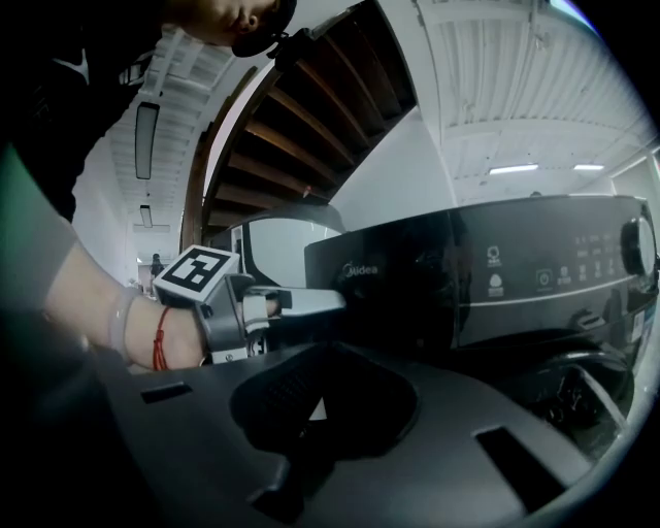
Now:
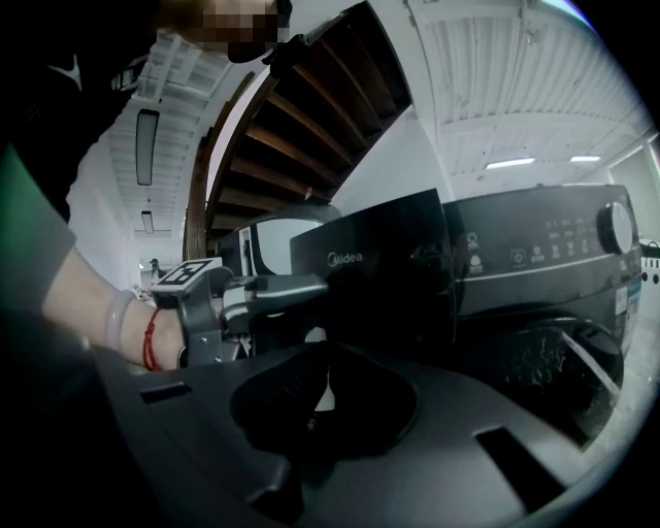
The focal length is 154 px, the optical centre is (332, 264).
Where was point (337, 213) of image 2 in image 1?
[336, 215]
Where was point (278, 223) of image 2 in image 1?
[273, 222]
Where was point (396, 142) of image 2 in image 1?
[399, 143]
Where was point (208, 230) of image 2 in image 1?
[204, 226]
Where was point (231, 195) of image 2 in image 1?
[228, 191]
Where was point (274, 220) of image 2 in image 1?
[269, 219]
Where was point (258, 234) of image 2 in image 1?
[250, 233]
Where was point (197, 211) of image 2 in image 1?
[194, 207]
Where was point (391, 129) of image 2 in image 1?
[395, 130]
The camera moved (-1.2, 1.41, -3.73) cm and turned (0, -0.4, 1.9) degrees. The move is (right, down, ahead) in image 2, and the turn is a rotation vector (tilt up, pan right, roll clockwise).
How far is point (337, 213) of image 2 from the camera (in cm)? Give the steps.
In image 1: (336, 215)
Lens distortion: small
Corrected for the turn = (336, 215) rotated by (0, 0.4, -1.9) degrees = (335, 215)
Parallax in x = 335 - 337 = -2 px, too small to triangulate
Depth by eye ~ 70.2 cm
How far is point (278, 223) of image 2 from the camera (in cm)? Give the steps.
In image 1: (273, 222)
Lens distortion: small
Corrected for the turn = (273, 222) rotated by (0, 0.4, -1.9) degrees = (273, 224)
Parallax in x = 273 - 278 = -5 px, too small to triangulate
Depth by eye ~ 53.5 cm
